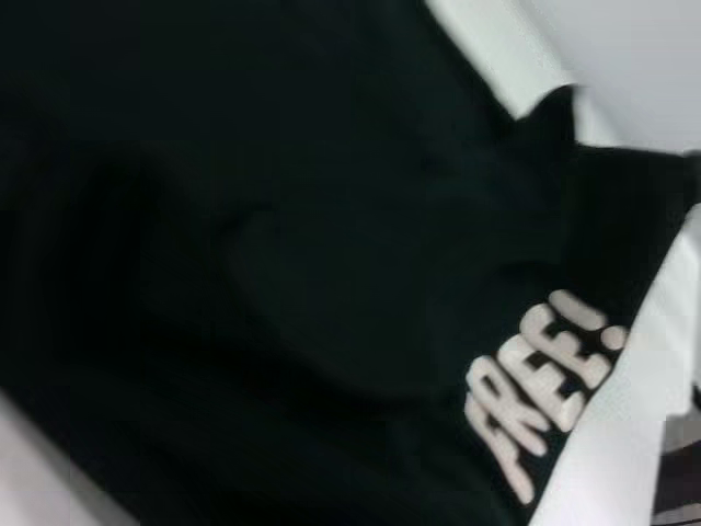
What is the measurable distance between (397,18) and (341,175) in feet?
0.681

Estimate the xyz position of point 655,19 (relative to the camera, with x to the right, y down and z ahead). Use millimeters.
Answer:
(368, -292, 792)

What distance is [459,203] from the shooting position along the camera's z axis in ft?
1.298

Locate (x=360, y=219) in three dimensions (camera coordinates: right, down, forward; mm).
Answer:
(9, -23, 316)

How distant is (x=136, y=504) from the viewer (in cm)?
17.8

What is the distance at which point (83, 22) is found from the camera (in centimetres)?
26.9

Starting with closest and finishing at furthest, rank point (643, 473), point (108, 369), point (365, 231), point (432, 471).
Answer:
point (108, 369) → point (432, 471) → point (365, 231) → point (643, 473)

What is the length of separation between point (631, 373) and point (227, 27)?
0.346 meters

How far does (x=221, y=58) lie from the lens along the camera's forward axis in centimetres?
32.0

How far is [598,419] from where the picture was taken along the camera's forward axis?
394 millimetres

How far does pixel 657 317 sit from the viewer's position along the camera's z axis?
1.869 ft

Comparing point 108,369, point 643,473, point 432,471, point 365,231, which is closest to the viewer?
point 108,369

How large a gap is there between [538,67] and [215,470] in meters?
0.680

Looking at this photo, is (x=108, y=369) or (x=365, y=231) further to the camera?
(x=365, y=231)

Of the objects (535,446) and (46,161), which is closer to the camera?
(46,161)

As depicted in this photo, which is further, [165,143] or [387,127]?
[387,127]

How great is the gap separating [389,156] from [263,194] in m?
0.120

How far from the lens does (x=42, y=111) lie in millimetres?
228

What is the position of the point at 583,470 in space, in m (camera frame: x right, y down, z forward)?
(0.125, 0.106, 0.350)

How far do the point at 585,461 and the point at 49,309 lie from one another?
0.284 metres

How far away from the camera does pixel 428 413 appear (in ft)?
0.896

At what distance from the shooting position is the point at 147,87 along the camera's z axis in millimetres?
272

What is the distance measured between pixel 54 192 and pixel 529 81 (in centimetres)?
58.7
